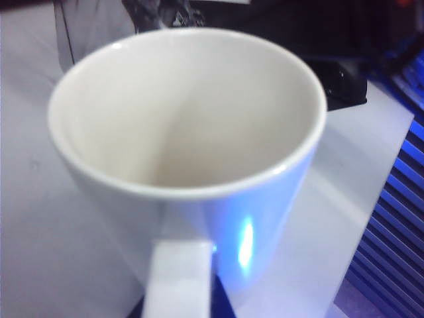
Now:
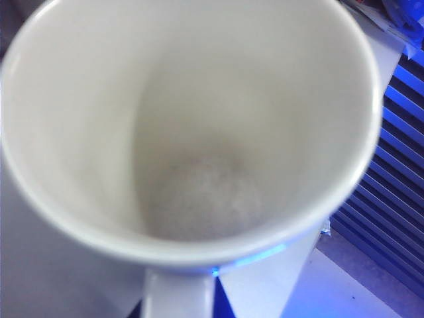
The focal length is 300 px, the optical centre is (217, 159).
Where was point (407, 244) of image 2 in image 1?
[413, 293]
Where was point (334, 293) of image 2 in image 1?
out of view
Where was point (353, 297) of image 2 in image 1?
out of view
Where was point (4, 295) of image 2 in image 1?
out of view
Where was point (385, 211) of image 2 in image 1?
[392, 257]
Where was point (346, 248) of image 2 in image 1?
[351, 293]
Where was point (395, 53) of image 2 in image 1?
[409, 111]
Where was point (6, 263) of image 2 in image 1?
[64, 297]
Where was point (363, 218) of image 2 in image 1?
[369, 264]
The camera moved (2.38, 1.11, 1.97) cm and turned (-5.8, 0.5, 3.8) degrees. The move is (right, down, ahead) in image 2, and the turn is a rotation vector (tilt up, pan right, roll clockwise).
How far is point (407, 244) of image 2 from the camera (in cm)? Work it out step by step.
Match in image 1: (413, 293)
Lens distortion: small
Without the rotation = (413, 293) rotated by (5.8, -0.5, -3.8) degrees = (409, 245)
Parallax in x = 409 − 407 = 2 px, too small to triangulate
Depth by eye ≈ 96.1 cm
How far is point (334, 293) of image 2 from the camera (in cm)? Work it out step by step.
Match in image 1: out of view, so can't triangulate
Depth by eye ≈ 98.9 cm
